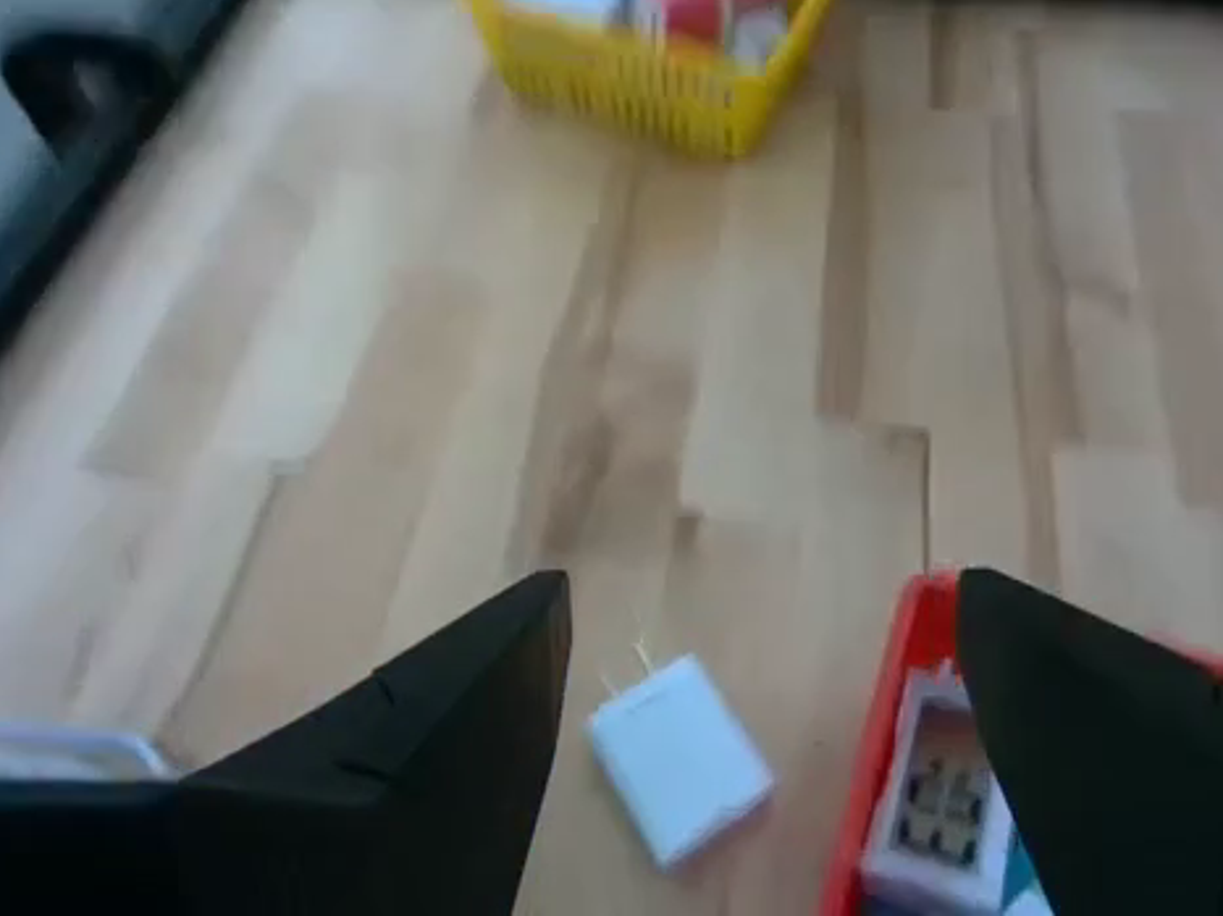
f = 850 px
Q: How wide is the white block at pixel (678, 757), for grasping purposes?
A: 0.036 meters
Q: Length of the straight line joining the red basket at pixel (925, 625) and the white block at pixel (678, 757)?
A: 0.077 meters
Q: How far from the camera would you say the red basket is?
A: 0.238 meters
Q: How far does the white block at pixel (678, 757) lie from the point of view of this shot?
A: 0.228 meters
